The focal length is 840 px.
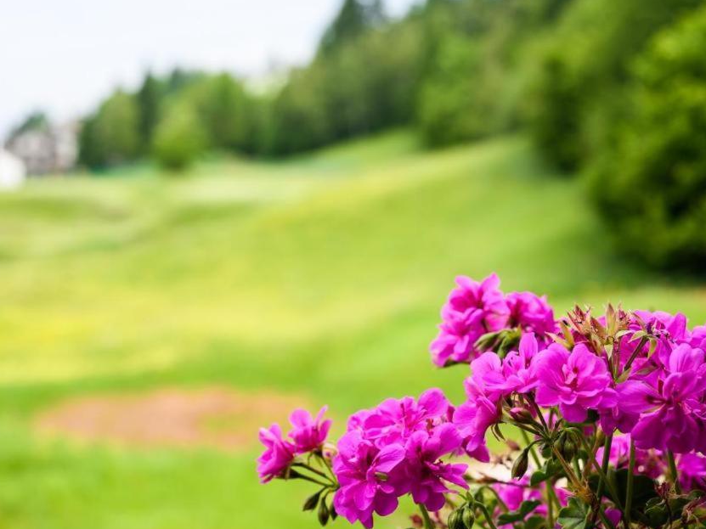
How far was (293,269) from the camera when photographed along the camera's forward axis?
24.6m

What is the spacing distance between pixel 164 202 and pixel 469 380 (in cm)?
3908

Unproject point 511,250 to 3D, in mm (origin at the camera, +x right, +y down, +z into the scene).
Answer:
(4296, -370, 22664)

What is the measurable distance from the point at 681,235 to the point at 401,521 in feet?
43.4

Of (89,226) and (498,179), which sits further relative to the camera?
(89,226)

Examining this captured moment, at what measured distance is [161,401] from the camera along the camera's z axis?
46.6 feet

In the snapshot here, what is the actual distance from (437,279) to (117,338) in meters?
8.26

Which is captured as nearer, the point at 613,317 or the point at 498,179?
the point at 613,317

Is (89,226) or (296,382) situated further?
(89,226)

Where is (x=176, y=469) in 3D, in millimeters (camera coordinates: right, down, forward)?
(-1821, 2120, 8670)

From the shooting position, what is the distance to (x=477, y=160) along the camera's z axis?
3142cm

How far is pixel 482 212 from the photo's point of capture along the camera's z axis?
2671cm

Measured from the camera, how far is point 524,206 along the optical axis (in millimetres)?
26137

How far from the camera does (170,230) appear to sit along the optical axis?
33.7 meters

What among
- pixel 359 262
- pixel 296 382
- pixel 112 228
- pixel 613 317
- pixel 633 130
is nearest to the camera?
pixel 613 317

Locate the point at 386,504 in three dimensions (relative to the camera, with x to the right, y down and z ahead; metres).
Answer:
(0.04, 0.32, 1.11)

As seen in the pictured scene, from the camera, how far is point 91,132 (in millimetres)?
70877

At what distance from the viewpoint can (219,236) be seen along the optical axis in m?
28.5

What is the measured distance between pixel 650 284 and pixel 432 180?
12.5 metres

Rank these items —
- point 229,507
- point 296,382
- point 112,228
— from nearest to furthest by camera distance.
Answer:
point 229,507 < point 296,382 < point 112,228

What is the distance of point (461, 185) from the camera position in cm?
2906

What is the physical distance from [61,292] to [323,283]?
774 centimetres

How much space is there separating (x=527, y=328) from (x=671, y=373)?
353 mm
